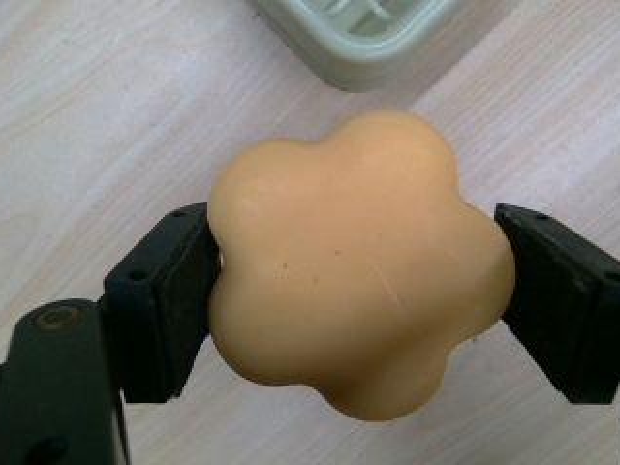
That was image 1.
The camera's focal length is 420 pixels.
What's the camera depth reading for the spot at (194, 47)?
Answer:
15.7 cm
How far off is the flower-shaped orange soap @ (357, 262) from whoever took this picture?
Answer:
8.0 cm
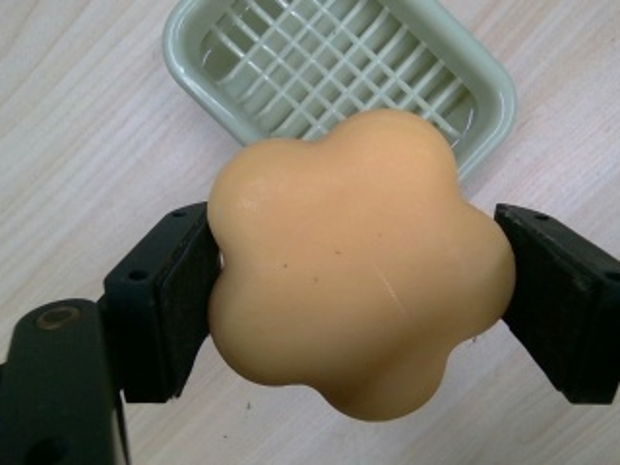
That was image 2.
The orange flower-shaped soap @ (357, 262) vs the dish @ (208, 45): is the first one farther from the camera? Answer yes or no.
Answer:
no
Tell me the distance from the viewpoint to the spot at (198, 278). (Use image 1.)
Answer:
8.7 cm
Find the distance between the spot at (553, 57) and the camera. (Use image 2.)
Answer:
17.8 cm
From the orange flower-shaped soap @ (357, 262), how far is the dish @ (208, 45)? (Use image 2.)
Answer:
12.8 cm
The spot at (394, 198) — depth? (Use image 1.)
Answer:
8.1 cm
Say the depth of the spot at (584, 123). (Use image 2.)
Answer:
17.9 cm
